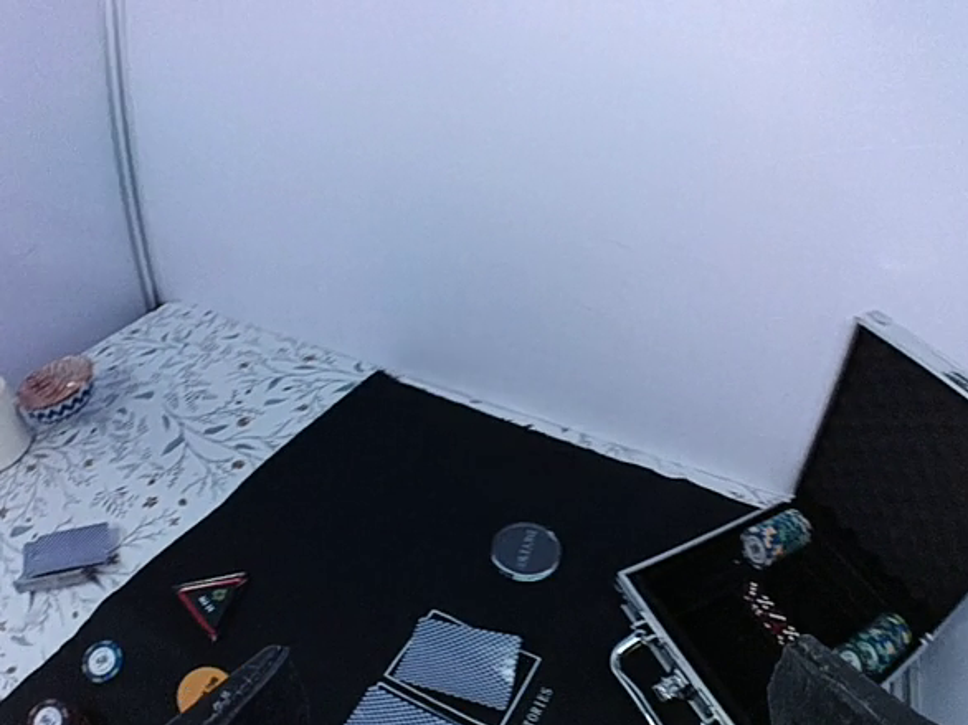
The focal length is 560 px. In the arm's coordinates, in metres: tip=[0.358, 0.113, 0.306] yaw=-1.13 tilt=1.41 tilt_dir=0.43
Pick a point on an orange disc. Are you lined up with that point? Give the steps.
Orange disc: at (200, 677)
Spot straight below the gripper: below the image
Gap right in the image: about -0.233 m
Gap up in the image: about 0.113 m
Image right, in the arm's axes = (cos(yaw), sin(yaw)) = (cos(-1.13), sin(-1.13)) = (0.427, -0.904)
Image up, in the arm's axes = (-sin(yaw), cos(yaw)) = (0.904, 0.427)
Move = gap right * image right + gap up * image up = -0.233 * (0.427, -0.904) + 0.113 * (0.904, 0.427) = (0.003, 0.259) m
New position = tip + move = (0.358, 0.113) + (0.003, 0.259) = (0.361, 0.372) m
Length of the move = sqrt(0.003^2 + 0.259^2) = 0.259 m
Lined up (within 0.02 m)? 0.259 >= 0.02, so no
